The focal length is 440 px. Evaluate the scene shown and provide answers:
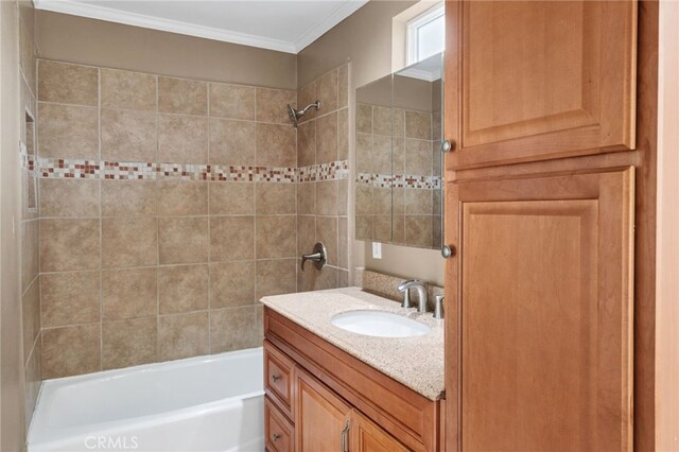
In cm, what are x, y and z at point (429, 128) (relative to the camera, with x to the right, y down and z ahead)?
(39, -42, 191)

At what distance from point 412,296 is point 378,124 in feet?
2.94

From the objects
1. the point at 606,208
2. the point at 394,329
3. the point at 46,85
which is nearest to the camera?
the point at 606,208

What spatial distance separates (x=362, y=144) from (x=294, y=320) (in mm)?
1063

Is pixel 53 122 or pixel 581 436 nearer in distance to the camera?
pixel 581 436

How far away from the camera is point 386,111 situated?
2.21 metres

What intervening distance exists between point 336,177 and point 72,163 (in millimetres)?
1541

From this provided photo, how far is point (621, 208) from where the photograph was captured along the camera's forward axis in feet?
2.38

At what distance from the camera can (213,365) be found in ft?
9.53

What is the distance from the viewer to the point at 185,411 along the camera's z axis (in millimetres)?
2178

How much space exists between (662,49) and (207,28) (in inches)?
108

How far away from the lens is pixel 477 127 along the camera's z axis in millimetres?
981

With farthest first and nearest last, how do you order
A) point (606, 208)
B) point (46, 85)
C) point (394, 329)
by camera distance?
1. point (46, 85)
2. point (394, 329)
3. point (606, 208)

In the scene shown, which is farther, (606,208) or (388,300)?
(388,300)

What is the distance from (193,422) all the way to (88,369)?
2.98ft

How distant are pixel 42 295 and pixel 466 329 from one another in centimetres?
247

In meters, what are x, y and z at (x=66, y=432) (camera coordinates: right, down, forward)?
(-1.22, 0.92, 1.96)

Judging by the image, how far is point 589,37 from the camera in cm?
75

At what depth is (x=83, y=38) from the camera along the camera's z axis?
2.56 metres

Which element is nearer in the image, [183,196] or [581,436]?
[581,436]

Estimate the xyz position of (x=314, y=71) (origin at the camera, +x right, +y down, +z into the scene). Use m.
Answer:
(-0.17, -1.04, 2.94)

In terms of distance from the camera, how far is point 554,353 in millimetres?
822

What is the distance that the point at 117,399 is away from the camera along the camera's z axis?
8.48 feet
